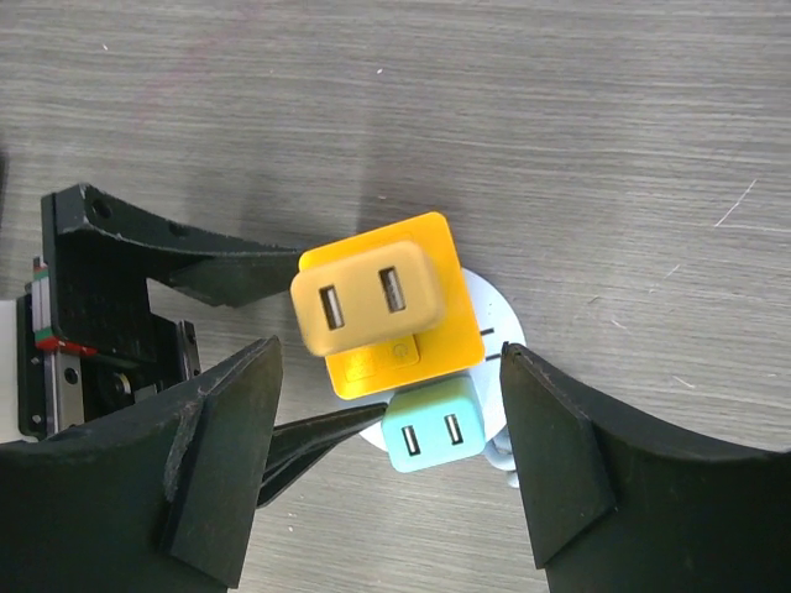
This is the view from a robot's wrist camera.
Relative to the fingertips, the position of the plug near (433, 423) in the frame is lower.
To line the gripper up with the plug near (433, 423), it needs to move 0.7 inches right.
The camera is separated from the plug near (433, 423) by 7.7 inches.
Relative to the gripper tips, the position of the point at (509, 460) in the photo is lower.
